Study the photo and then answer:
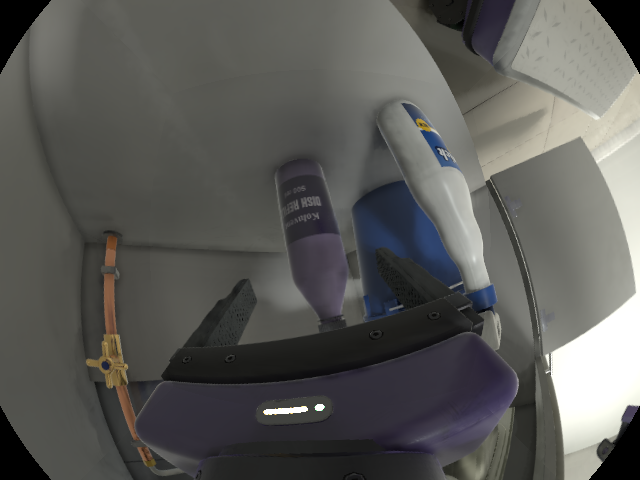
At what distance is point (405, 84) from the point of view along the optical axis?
173 millimetres

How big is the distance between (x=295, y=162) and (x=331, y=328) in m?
0.20

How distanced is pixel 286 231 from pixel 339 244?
6.1 cm

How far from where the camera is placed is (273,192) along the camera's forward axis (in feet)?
1.06

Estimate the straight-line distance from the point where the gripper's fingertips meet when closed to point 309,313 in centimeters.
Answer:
44.9

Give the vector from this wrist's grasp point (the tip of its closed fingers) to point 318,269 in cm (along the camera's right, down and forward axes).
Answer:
(0.4, -0.2, 3.1)

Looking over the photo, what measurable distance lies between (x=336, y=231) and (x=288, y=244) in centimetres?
5.5

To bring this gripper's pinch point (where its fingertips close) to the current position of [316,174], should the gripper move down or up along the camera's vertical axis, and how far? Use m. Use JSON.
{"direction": "up", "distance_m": 0.112}

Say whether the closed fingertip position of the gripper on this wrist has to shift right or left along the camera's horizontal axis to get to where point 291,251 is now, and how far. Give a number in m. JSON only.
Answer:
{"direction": "left", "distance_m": 0.026}

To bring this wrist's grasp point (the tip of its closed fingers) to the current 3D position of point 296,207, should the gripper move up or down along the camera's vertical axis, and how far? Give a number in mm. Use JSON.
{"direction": "up", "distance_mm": 68}

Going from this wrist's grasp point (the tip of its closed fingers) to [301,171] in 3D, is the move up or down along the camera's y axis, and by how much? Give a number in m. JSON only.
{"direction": "up", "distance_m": 0.114}

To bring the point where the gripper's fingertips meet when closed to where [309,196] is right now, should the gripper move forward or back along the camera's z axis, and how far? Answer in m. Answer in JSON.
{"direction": "forward", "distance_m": 0.057}

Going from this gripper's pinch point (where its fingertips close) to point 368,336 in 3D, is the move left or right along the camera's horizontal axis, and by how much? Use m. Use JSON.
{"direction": "right", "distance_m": 0.021}

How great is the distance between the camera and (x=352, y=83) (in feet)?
0.55

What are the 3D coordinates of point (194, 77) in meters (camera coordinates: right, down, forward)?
(-0.103, -0.134, 0.122)

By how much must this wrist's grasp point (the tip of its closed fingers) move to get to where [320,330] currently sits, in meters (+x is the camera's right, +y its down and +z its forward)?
(0.006, 0.065, 0.036)

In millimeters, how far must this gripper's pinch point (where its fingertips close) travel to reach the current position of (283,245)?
390

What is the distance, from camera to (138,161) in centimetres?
17.7

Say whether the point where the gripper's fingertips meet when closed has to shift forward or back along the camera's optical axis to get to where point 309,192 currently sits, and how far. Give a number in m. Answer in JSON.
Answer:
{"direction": "forward", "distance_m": 0.059}

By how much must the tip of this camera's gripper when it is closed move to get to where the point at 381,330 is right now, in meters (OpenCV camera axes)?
(0.025, -0.003, -0.119)
